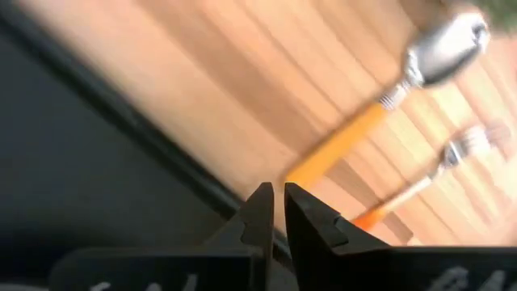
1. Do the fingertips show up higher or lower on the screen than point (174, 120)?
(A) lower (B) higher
(A)
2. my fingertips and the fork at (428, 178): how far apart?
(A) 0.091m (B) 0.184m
(B)
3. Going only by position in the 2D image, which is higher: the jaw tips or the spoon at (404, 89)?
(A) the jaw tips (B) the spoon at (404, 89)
(B)
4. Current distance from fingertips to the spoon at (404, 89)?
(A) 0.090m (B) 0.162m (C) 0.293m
(B)
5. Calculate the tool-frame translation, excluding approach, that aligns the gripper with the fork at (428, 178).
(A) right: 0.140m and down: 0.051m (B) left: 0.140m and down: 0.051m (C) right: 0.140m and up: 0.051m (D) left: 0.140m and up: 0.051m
(A)
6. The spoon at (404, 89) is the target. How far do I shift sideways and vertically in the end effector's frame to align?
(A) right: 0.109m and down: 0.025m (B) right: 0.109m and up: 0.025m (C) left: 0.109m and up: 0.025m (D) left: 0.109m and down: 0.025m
(B)
